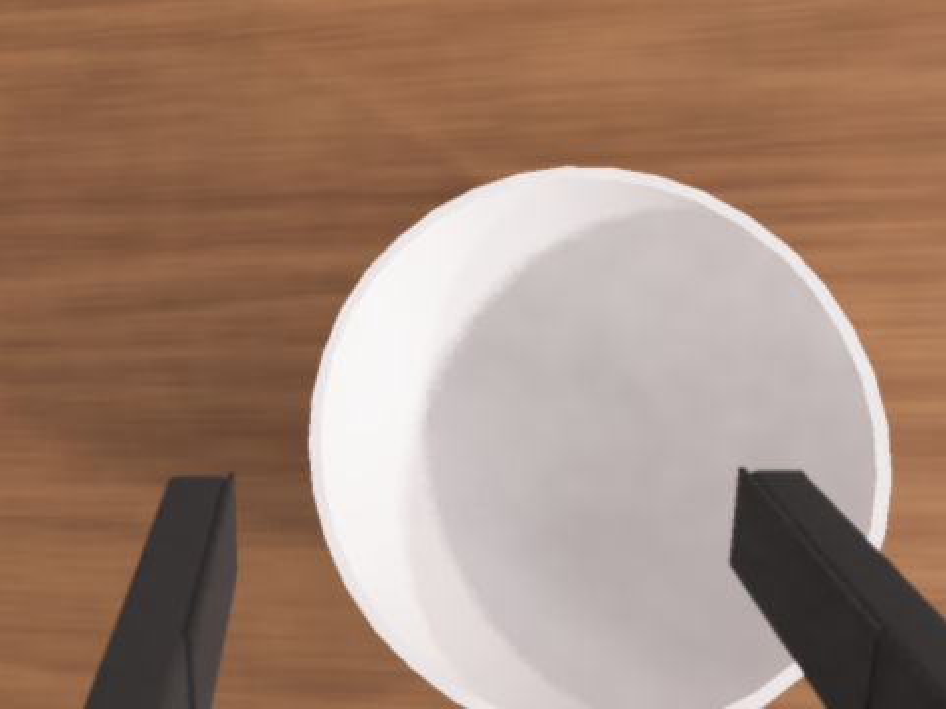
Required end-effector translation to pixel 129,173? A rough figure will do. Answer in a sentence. The move is 95 mm to the left, 5 mm up and 224 mm forward.
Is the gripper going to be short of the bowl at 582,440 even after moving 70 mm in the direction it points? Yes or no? Yes
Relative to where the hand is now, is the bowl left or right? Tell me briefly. Confirmed: right.
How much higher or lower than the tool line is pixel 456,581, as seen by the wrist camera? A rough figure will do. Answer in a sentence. Nudge it 93 mm down.
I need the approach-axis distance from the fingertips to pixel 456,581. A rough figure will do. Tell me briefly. Approx. 126 mm.
